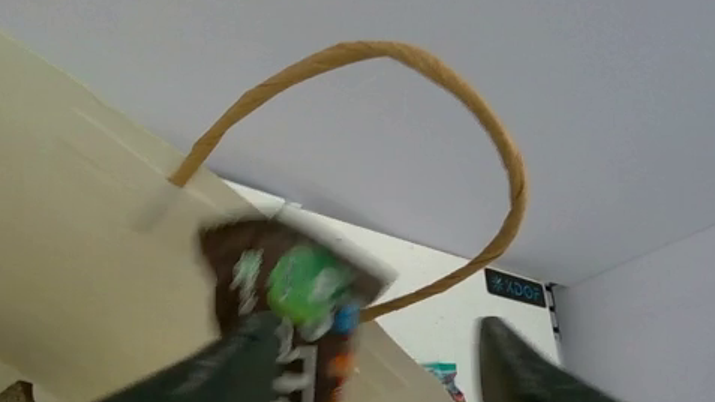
How big is the sideways gap from the hand to the paper bag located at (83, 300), and which way?

14.1 centimeters left.

Determine if the end effector, advanced 20 centimeters along its pointing direction, would still be short of the paper bag.

No.

